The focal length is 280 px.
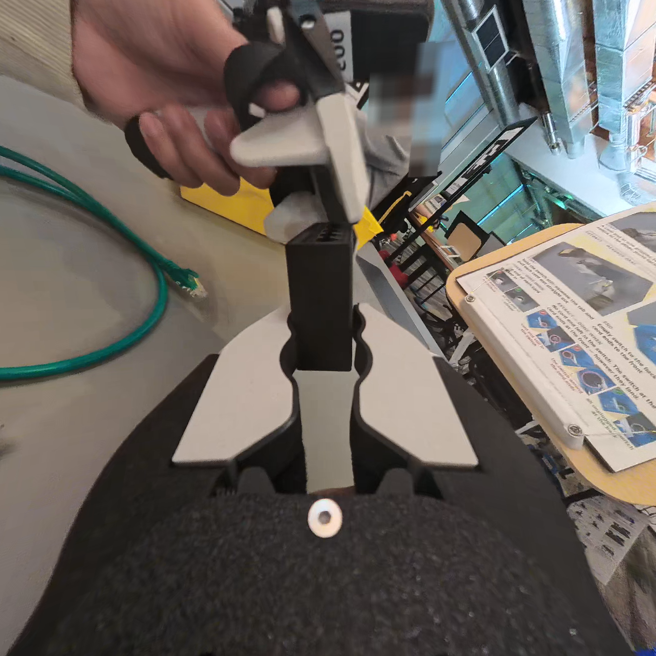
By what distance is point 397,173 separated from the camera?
1.133 m

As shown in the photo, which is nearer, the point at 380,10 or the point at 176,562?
the point at 176,562

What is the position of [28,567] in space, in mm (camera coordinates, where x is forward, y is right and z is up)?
(101, -110, -88)

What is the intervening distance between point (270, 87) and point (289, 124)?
0.016m

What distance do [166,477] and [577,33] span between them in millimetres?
5023

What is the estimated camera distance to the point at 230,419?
7.1 cm

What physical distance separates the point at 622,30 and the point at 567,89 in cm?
115.5

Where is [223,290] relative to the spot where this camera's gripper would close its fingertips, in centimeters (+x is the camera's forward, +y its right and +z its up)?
(12.1, -10.0, 2.6)

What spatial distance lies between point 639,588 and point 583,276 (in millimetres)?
4005

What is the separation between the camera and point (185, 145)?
16.0cm

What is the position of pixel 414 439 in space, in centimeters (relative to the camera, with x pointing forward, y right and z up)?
(6.7, 2.1, -2.7)

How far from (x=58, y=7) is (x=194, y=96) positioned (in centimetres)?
6.2

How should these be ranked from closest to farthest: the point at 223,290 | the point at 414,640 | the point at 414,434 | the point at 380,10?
the point at 414,640 < the point at 414,434 < the point at 380,10 < the point at 223,290

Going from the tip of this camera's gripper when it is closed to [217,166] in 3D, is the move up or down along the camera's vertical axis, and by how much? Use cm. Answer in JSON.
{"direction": "up", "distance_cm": 9.0}

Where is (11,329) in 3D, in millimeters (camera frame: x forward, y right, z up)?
(141, -162, -1)

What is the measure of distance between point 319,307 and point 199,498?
6.9 centimetres

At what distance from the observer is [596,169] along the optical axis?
4.200 m

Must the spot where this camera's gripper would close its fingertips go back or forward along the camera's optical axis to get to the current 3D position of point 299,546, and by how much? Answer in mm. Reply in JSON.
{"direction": "back", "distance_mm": 98}

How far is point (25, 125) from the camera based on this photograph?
0.229 metres

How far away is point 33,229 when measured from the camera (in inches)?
7.08

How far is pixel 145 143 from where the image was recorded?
0.164m

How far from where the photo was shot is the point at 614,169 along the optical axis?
3842mm

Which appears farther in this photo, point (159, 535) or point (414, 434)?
point (414, 434)

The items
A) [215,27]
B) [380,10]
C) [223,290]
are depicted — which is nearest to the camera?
[215,27]

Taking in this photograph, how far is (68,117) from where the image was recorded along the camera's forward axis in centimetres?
27.2

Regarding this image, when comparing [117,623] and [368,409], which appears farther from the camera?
[368,409]

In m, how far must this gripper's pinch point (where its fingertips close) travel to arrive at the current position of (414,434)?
0.086
